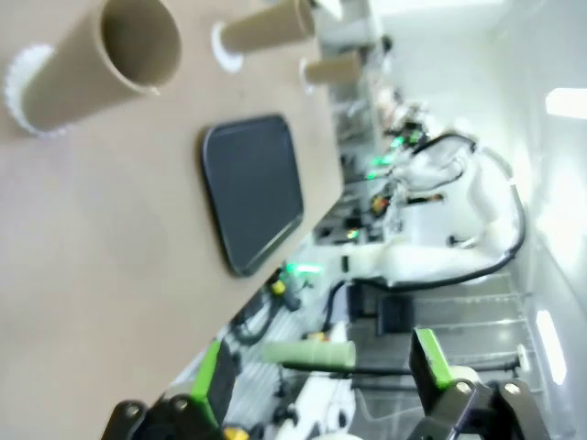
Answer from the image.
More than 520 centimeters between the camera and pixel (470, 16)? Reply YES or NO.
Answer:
NO
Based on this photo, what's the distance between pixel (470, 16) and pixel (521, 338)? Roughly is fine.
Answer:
408 centimeters
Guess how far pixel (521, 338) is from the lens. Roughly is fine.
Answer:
323 centimeters
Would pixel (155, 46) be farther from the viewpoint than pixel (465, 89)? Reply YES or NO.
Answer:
NO
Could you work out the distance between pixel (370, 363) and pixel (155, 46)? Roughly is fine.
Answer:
417 centimeters
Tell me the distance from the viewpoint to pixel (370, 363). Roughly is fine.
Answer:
381 centimeters
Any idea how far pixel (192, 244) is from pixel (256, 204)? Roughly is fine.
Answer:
19 centimeters
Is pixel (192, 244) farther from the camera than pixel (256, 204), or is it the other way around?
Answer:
pixel (256, 204)
